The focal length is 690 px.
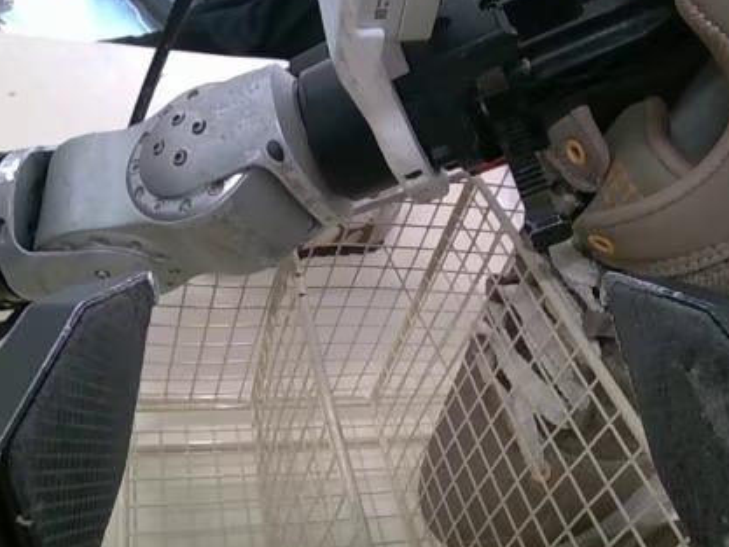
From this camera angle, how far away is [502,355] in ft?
0.865

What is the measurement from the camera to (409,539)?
346 millimetres

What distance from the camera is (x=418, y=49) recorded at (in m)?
0.164

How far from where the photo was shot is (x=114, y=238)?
0.212 metres

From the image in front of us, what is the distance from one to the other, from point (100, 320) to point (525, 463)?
0.674ft

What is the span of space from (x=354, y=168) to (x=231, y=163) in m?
0.036

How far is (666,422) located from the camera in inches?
3.40

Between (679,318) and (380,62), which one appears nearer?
(679,318)

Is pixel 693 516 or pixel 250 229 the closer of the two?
pixel 693 516

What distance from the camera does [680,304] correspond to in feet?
0.273

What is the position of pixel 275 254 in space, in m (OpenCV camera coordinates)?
(-0.029, -0.006, 0.223)

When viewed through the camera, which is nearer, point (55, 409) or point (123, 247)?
point (55, 409)

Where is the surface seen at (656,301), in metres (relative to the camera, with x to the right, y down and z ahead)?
(0.038, 0.004, 0.089)

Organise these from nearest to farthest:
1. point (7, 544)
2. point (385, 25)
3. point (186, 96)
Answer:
point (7, 544), point (385, 25), point (186, 96)

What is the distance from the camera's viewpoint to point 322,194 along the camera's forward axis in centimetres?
20.5

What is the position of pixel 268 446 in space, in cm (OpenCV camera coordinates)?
(-5.2, 9.3, 36.8)

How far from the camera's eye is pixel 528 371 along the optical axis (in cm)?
24.8

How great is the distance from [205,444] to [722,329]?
0.320 metres

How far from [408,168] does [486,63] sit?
1.42 inches

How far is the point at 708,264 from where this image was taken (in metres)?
0.157

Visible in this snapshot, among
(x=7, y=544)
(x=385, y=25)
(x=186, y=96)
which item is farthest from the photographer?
(x=186, y=96)

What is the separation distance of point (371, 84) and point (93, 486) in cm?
12.0

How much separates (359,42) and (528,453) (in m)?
0.163
